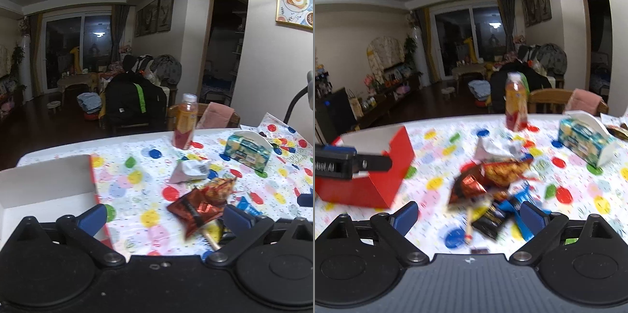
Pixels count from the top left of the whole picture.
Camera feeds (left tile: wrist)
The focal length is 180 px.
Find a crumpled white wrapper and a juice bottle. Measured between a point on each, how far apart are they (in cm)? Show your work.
Crumpled white wrapper: pixel (191, 170), depth ≈ 47.8 cm
Juice bottle: pixel (185, 121), depth ≈ 54.9 cm
Offset across the image ≈ 14.7 cm
Depth offset = 54.9 - 47.8 = 7.1 cm
Straight-line distance = √(offset across the image² + depth offset²) = √(14.7² + 7.1²) = 16.3 cm
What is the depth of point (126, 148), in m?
0.564
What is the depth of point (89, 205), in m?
0.373
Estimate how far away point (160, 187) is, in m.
0.447
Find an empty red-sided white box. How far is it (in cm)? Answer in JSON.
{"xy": [37, 183], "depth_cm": 32.5}
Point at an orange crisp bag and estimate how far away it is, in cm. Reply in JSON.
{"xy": [220, 189], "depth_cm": 35.0}
